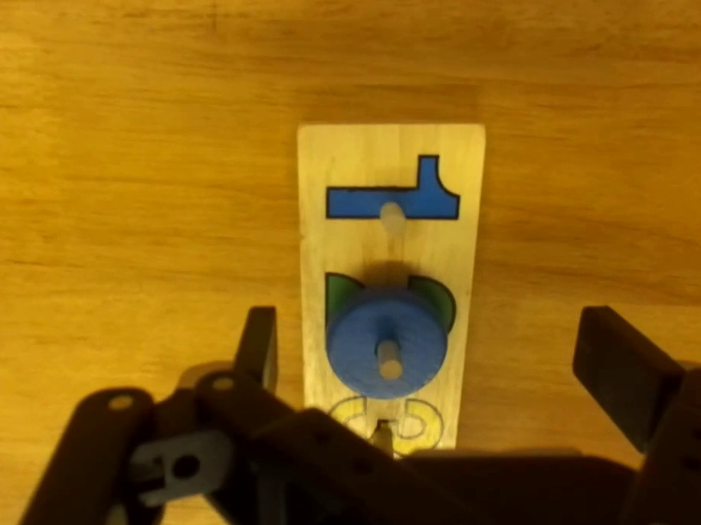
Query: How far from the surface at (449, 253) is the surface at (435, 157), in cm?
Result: About 3.1 cm.
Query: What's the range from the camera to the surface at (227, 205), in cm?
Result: Roughly 17.8 cm.
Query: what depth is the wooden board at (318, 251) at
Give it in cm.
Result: The depth is 17.9 cm.
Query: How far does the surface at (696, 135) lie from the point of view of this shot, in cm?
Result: Approximately 17.2 cm.
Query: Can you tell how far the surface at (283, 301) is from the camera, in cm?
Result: Roughly 19.1 cm.
